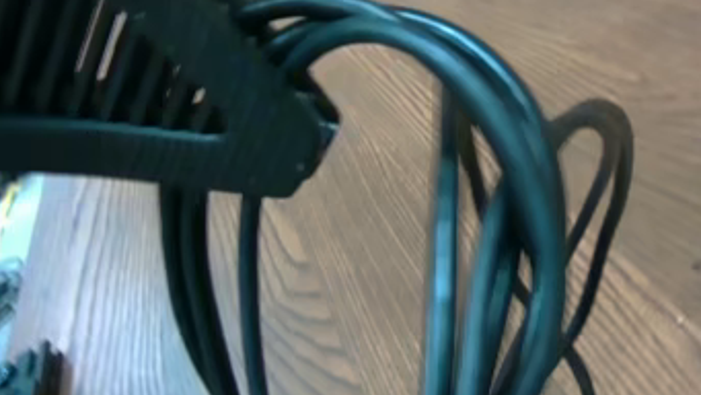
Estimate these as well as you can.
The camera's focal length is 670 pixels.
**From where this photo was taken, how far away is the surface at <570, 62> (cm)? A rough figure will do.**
54 centimetres.

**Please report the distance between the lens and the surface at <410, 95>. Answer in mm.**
616 millimetres.

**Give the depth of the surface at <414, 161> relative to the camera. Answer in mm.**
529 millimetres.

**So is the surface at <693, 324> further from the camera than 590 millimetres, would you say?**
No.

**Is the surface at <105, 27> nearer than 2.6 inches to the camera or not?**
No.

